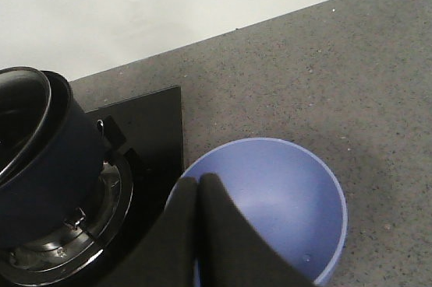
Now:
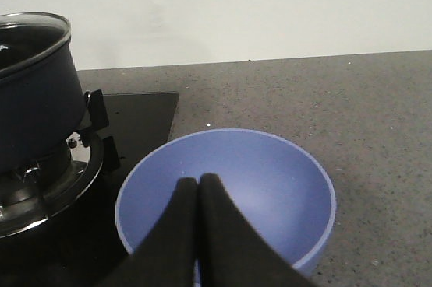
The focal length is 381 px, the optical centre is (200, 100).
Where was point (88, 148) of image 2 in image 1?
[115, 166]
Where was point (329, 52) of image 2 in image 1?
[312, 1]
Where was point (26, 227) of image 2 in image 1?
[88, 261]
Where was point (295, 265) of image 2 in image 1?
[323, 275]
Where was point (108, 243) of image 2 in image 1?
hidden
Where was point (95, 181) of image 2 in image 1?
[133, 197]
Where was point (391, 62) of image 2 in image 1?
[374, 0]
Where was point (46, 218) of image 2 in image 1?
[102, 249]
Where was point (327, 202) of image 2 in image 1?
[338, 202]
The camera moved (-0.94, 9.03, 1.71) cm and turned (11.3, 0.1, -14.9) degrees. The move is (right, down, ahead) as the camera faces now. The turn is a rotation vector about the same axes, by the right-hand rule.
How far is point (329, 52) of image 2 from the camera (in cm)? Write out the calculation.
Same point in image 1: (312, 1)
Lens distortion: small
Corrected for the turn = (312, 1) rotated by (-11.3, -0.1, 14.9) degrees = (320, 108)
Shift in y = 108 - 52 = 56 px
Pixels from centre = 108 - 100 = 8 px
Depth = (focal length * move down - pixels from centre * move ahead) / shift = (381 * 9.03 - 8 * 1.71) / 56 = (3440.43 - 13.68) / 56 = 3426.75 / 56 = 61.2 cm
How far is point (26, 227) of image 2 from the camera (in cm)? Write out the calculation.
Same point in image 1: (88, 261)
Lens distortion: small
Corrected for the turn = (88, 261) rotated by (-11.3, -0.1, 14.9) degrees = (24, 318)
Shift in y = 318 - 227 = 91 px
Pixels from centre = 318 - 100 = 218 px
Depth = (focal length * move down - pixels from centre * move ahead) / shift = (381 * 9.03 - 218 * 1.71) / 91 = (3440.43 - 372.78) / 91 = 3067.65 / 91 = 33.7 cm
